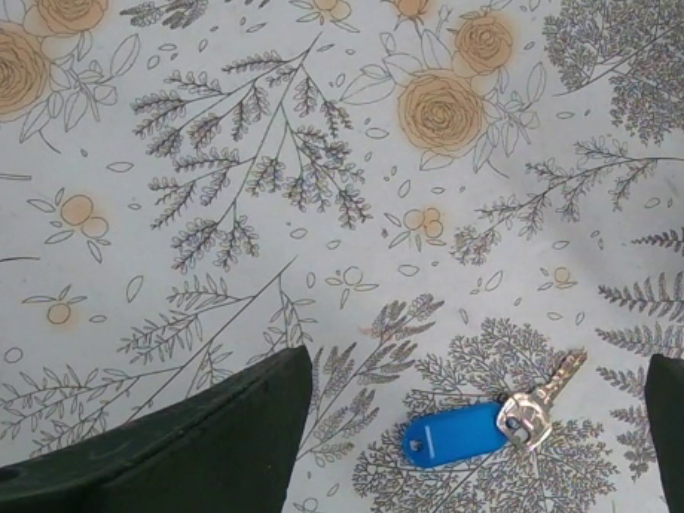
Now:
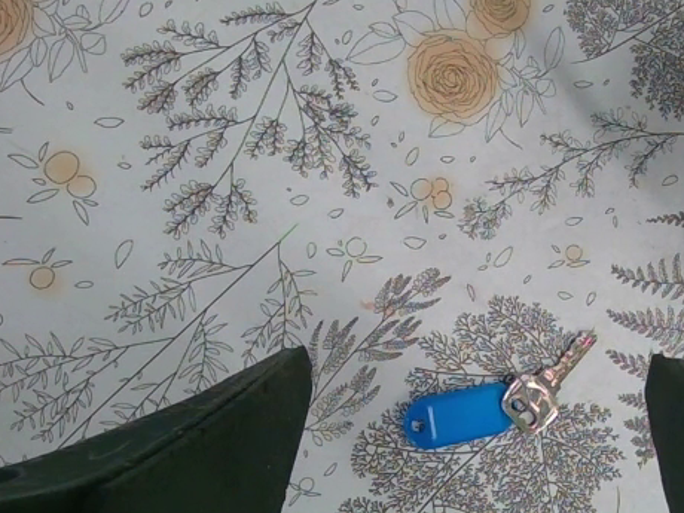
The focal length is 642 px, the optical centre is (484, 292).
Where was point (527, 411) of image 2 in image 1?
[521, 428]
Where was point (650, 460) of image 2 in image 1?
[645, 471]
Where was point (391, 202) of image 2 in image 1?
[386, 233]
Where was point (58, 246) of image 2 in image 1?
[74, 283]
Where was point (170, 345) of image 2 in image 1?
[178, 374]
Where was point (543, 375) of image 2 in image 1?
[535, 393]
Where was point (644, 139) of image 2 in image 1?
[626, 164]
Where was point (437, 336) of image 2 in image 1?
[433, 359]
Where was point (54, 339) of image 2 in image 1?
[70, 371]
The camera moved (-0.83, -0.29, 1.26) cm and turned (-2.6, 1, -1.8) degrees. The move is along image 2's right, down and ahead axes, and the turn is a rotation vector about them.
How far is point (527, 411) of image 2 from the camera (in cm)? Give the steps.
In image 1: (521, 428)
Lens distortion: small
Corrected for the turn = (521, 428) rotated by (2.6, -1, 1.8) degrees = (506, 399)
Disparity in x = 506 - 527 = -21 px
Pixels from centre = 506 - 484 = 22 px
Depth = (focal length · move right - pixels from centre · move ahead) / disparity = (642 · (-0.83) - 22 · 1.26) / (-21) = (-532.86 - 27.72) / (-21) = -560.58 / (-21) = 26.7 cm
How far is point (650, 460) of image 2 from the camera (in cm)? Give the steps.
In image 1: (645, 471)
Lens distortion: small
Corrected for the turn = (645, 471) rotated by (2.6, -1, 1.8) degrees = (626, 444)
Disparity in x = 626 - 650 = -24 px
Pixels from centre = 626 - 484 = 142 px
Depth = (focal length · move right - pixels from centre · move ahead) / disparity = (642 · (-0.83) - 142 · 1.26) / (-24) = (-532.86 - 178.92) / (-24) = -711.78 / (-24) = 29.7 cm
